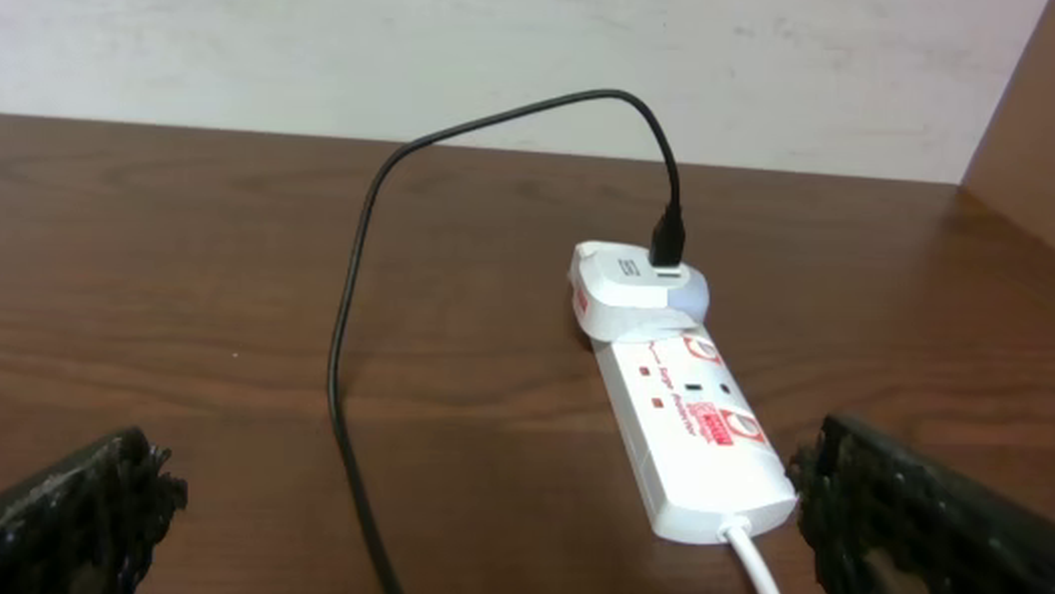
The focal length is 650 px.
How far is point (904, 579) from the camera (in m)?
0.074
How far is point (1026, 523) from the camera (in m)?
0.062
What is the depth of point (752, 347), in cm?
40.2
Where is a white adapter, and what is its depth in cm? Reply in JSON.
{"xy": [718, 491], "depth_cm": 27.2}
